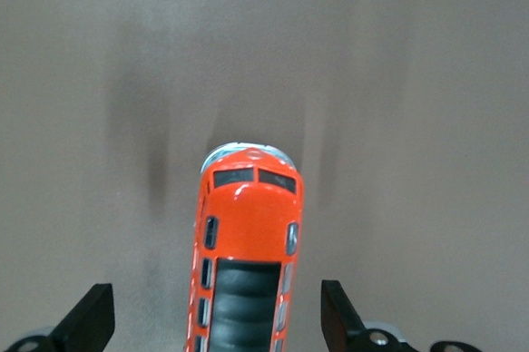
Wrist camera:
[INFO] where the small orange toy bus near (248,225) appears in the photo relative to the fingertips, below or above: above
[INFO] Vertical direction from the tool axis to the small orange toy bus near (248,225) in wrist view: up
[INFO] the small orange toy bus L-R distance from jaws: 0.5 inches to the right
